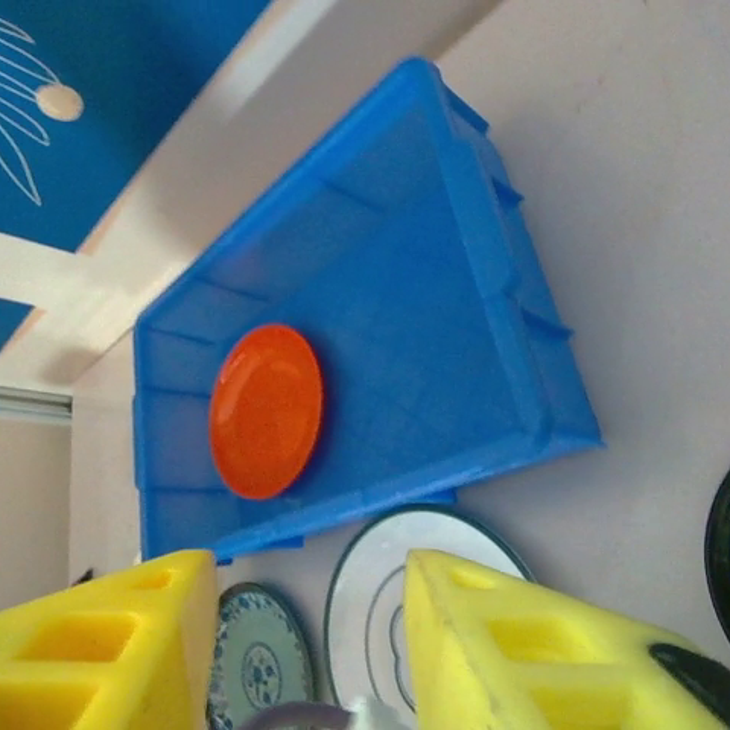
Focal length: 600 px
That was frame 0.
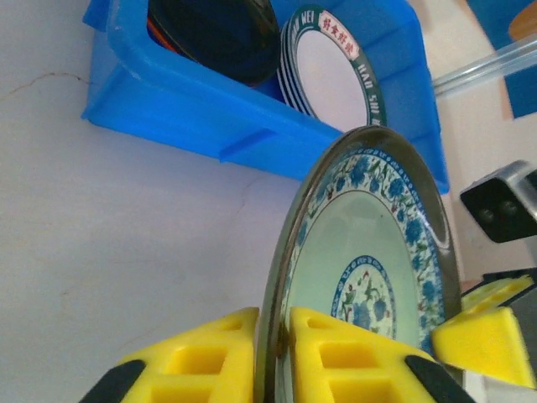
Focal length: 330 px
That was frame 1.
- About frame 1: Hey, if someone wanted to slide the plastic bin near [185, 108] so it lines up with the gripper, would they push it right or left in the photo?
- Right
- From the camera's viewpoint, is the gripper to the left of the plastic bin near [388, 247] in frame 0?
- Yes
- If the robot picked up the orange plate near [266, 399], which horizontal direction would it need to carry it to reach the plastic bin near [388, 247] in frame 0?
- Right
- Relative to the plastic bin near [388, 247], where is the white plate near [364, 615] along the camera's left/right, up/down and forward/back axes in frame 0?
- Left: 2.3 cm; down: 26.7 cm; back: 4.3 cm
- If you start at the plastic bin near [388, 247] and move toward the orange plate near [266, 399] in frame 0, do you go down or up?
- Down
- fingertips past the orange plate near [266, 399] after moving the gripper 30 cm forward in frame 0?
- No
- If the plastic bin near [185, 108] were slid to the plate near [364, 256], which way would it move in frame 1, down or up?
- Down
